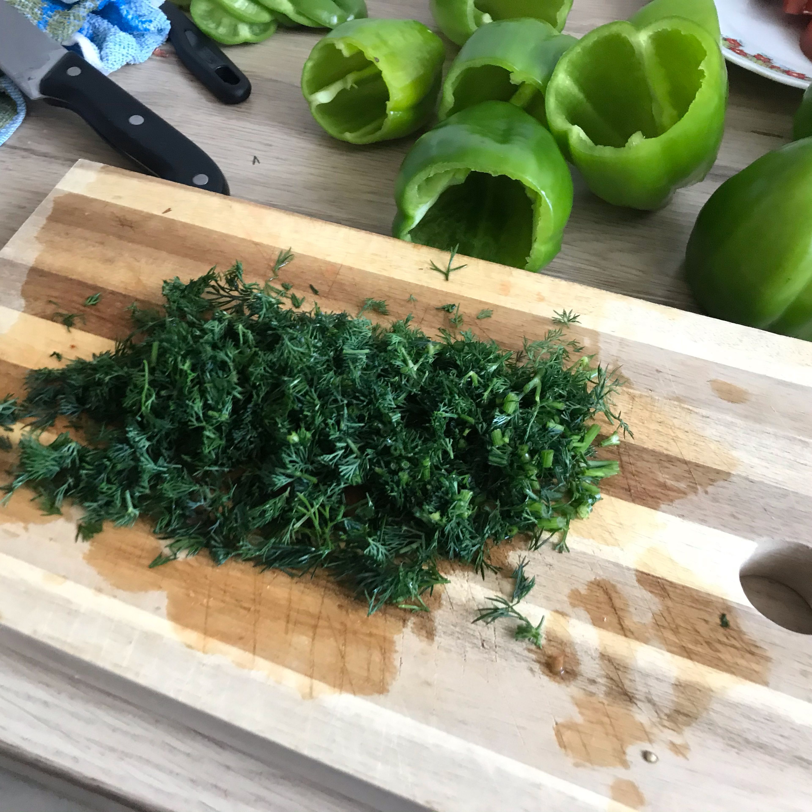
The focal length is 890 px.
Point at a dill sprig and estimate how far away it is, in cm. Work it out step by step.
Pixel: (513, 614)
Opposite edges: (483, 606), (541, 636)
Size in the image = √((541 − 483)² + (636 − 606)²) = 65 px
Physical size ≈ 2.1 cm
Distance = focal length × physical size ÷ size in the image = 890 × 2.1 ÷ 65 = 28.8 cm
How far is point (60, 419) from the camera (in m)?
0.316
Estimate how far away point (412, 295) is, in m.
0.341
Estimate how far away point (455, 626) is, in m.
0.284
